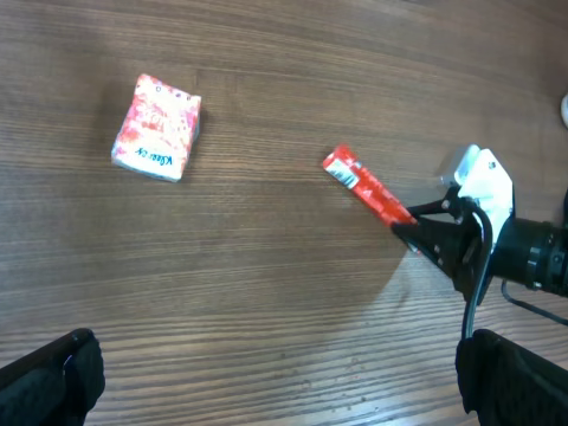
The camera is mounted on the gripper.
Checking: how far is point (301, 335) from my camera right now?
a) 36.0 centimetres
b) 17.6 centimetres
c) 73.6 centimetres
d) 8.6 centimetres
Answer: a
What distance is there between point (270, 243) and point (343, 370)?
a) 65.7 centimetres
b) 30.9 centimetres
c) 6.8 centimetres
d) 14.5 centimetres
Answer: d
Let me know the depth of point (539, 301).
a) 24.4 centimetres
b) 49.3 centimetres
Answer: b
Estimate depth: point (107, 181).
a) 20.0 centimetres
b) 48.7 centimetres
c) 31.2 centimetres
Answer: c
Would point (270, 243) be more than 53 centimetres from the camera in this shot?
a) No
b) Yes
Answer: a
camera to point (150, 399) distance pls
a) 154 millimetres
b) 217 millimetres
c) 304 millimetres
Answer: c
